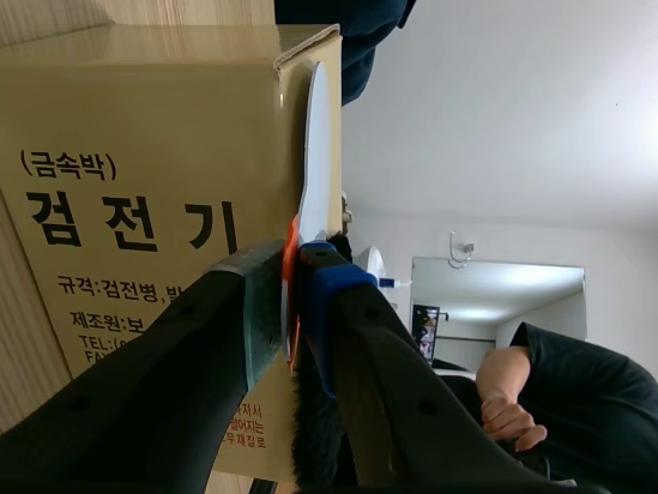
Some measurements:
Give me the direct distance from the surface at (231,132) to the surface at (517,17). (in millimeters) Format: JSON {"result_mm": 1254}
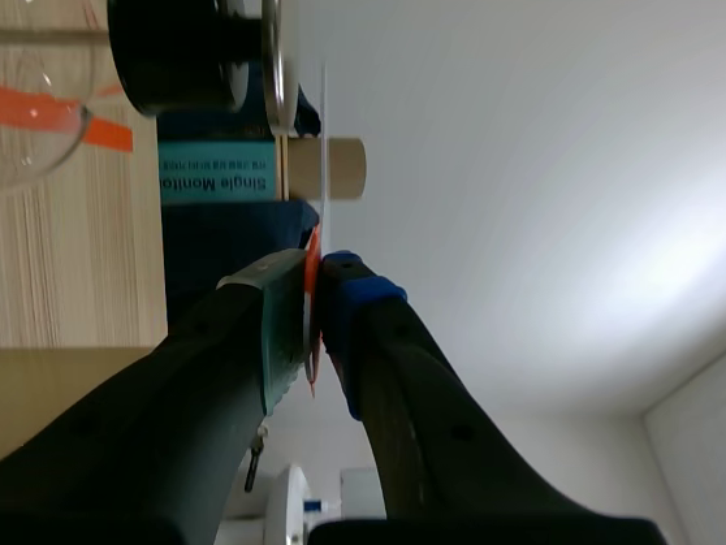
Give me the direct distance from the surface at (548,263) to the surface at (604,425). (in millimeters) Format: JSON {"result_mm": 1431}
